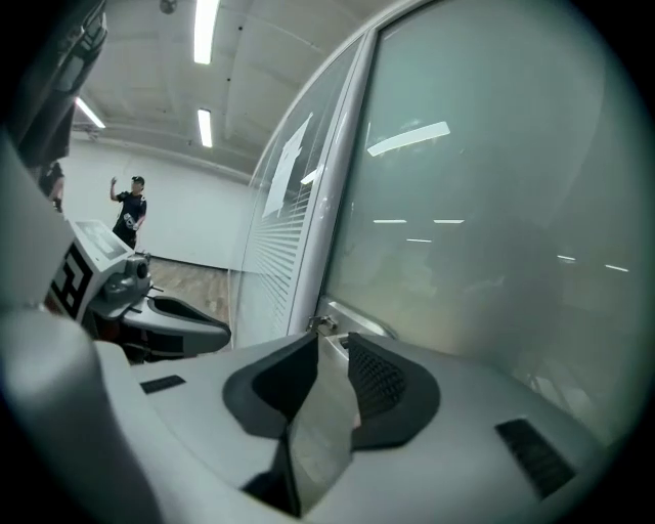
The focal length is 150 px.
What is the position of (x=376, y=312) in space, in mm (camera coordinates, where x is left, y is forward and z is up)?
(-76, 224, -84)

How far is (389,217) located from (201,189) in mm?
5700

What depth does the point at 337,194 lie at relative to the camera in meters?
0.315

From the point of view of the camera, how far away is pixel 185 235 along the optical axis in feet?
11.984

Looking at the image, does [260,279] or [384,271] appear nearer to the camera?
[384,271]

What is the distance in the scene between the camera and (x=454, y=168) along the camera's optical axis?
0.501 ft

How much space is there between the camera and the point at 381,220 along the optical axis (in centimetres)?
24.6

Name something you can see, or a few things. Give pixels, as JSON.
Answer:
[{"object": "person", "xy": [129, 211]}]

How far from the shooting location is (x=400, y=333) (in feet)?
0.608

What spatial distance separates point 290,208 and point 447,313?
20.19 inches

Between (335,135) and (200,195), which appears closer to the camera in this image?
(335,135)

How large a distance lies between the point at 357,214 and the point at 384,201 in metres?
0.062

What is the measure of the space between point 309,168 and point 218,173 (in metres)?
5.507

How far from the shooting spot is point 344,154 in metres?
0.311

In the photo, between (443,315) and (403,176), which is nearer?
(443,315)

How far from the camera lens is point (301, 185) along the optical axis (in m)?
0.468

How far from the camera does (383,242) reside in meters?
0.237

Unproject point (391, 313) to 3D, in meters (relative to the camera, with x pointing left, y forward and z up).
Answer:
(-0.093, 0.204, -0.080)
